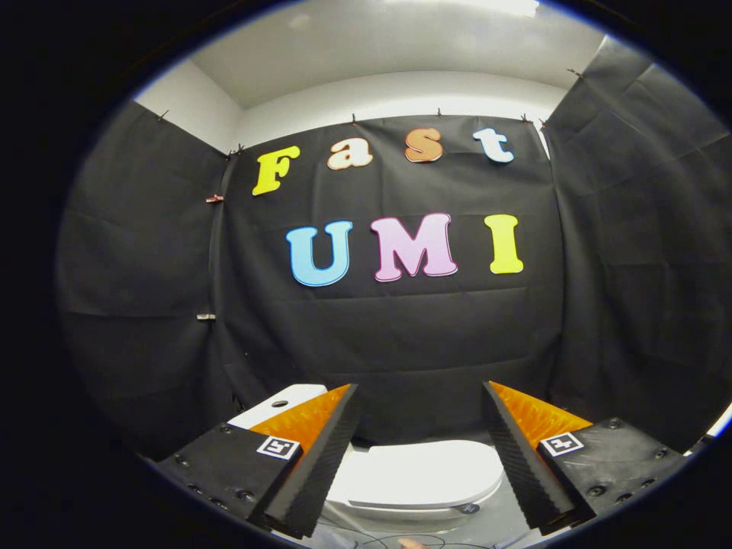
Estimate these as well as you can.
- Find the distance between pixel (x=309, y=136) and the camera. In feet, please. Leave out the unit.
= 4.6
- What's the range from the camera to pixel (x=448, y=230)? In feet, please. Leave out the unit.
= 3.4
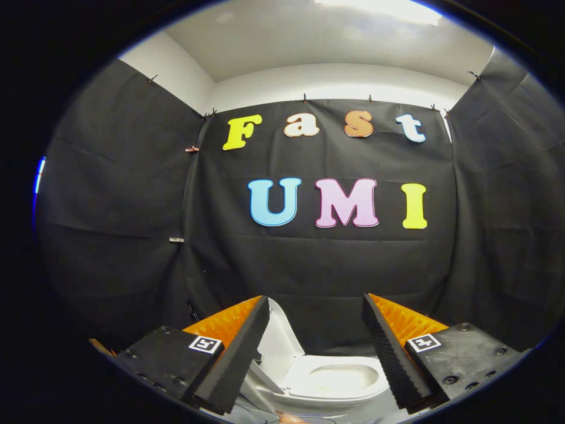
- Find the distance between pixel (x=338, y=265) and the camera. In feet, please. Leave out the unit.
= 3.0
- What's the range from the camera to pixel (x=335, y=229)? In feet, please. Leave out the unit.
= 3.2
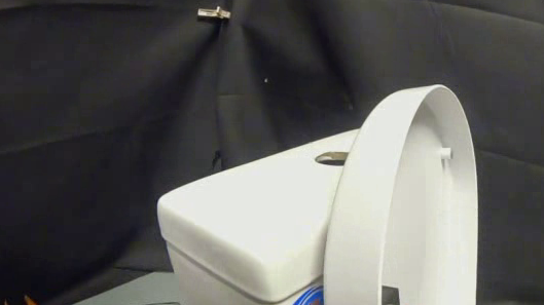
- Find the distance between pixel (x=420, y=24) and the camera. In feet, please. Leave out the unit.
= 2.2
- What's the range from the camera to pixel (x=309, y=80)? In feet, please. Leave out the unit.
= 2.8
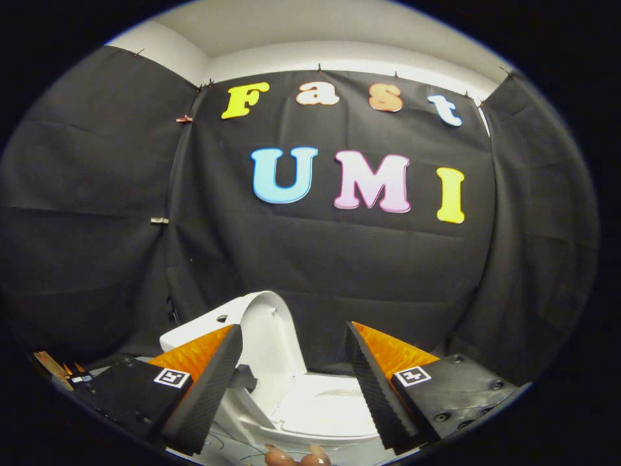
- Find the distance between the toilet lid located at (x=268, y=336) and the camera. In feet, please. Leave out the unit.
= 1.4
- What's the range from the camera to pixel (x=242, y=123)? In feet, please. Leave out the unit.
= 3.4
